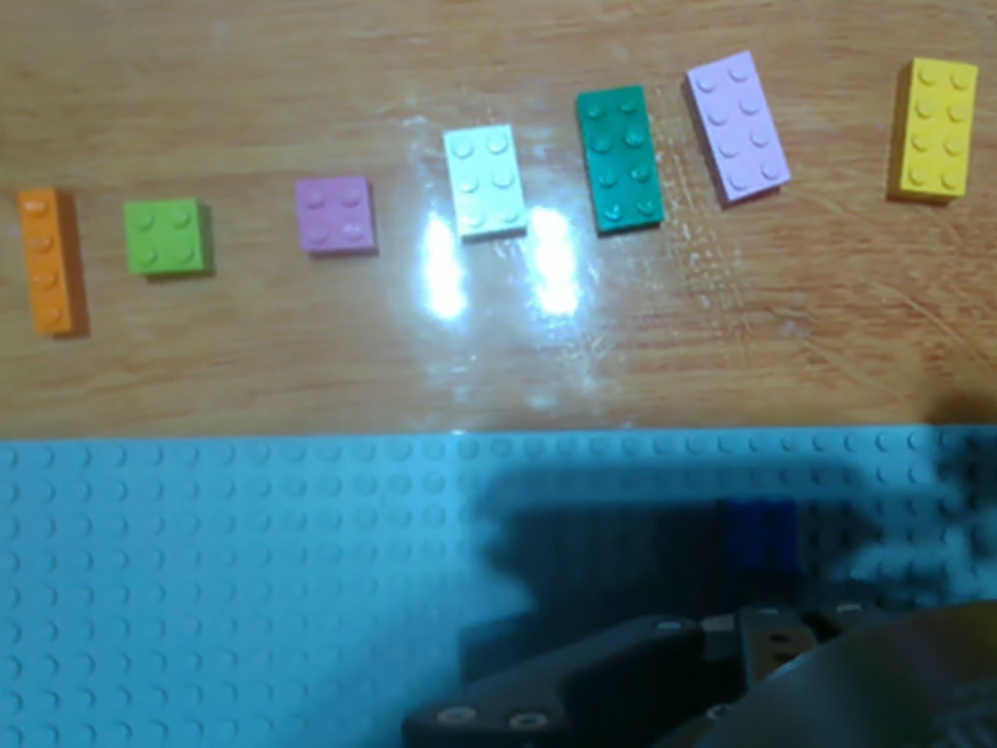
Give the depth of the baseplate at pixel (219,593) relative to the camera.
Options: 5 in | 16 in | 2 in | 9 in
9 in
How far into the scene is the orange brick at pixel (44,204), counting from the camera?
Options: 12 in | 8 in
8 in
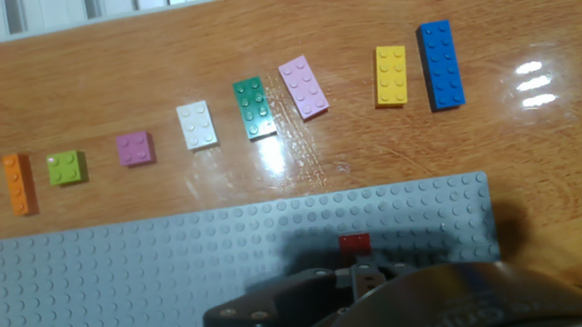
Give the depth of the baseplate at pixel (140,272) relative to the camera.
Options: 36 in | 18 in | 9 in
9 in
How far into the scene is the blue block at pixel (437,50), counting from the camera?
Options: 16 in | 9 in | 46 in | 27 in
9 in
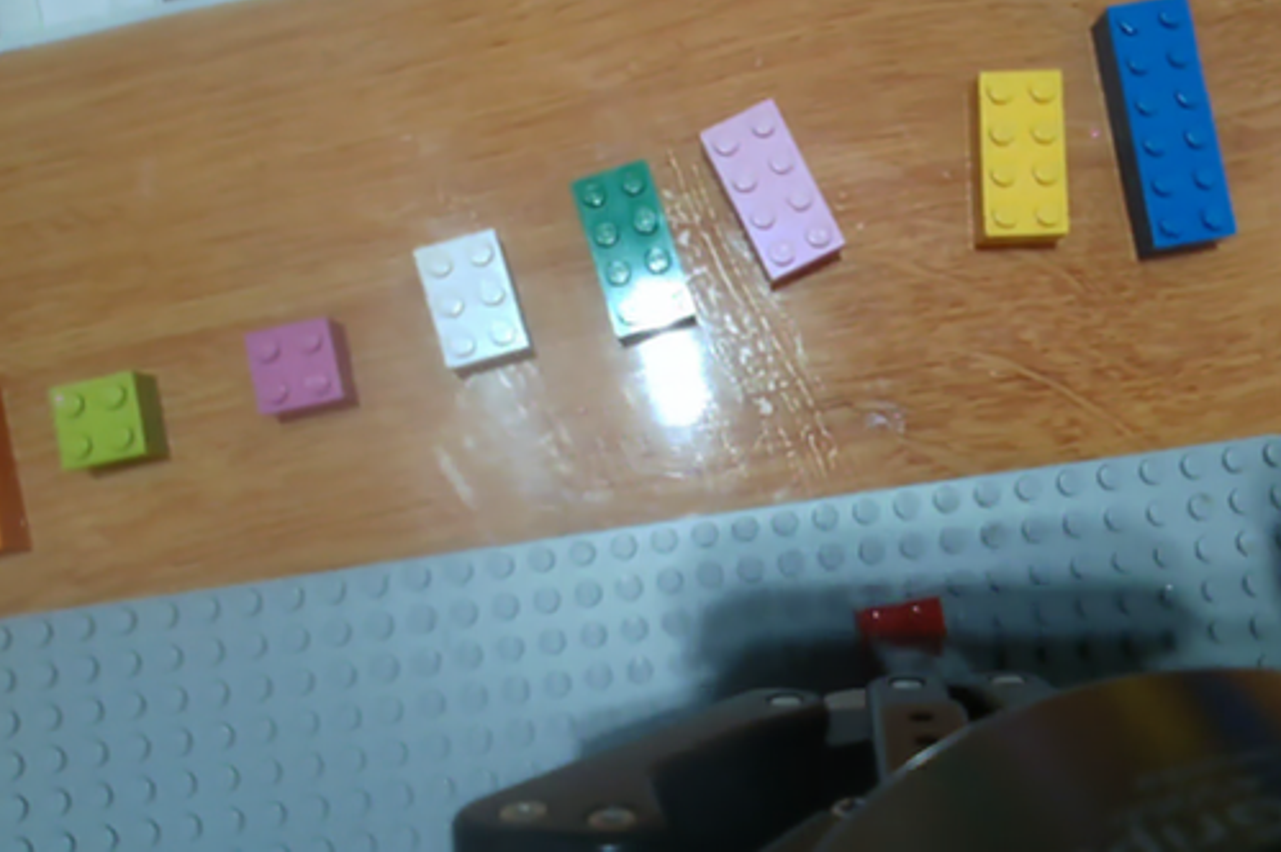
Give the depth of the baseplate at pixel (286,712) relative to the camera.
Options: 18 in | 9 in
9 in
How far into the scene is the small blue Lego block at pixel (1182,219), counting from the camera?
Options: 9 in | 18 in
9 in
